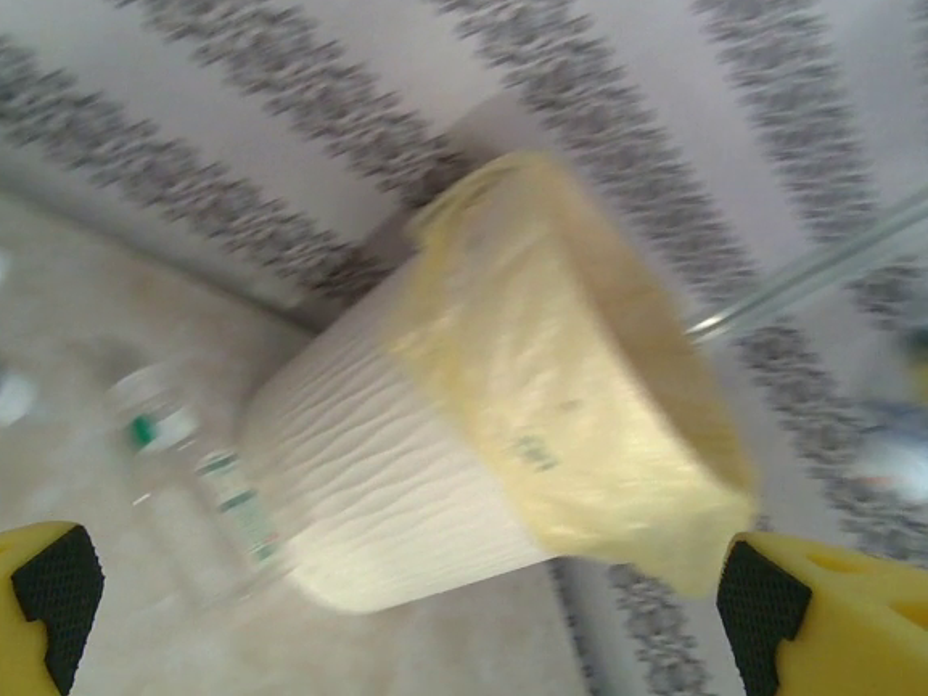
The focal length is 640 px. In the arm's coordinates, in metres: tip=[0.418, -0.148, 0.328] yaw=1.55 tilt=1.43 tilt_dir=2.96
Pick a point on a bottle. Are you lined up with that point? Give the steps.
Bottle: at (161, 423)
Spot straight below the gripper: below the image
Gap right in the image ≈ 0.055 m
Gap up in the image ≈ 0.228 m
Image right, in the arm's axes = (cos(yaw), sin(yaw)) = (cos(1.55), sin(1.55)) = (0.021, 1.000)
Image up, in the arm's axes = (-sin(yaw), cos(yaw)) = (-1.000, 0.021)
Move = gap right · image right + gap up · image up = 0.055 · (0.021, 1.000) + 0.228 · (-1.000, 0.021) = (-0.227, 0.060) m
New position = tip + move = (0.418, -0.148) + (-0.227, 0.060) = (0.191, -0.088) m
Length of the move = √((-0.227)² + 0.060²) = 0.235 m
Lined up (within 0.02 m)? 0.235 ≥ 0.02, so no
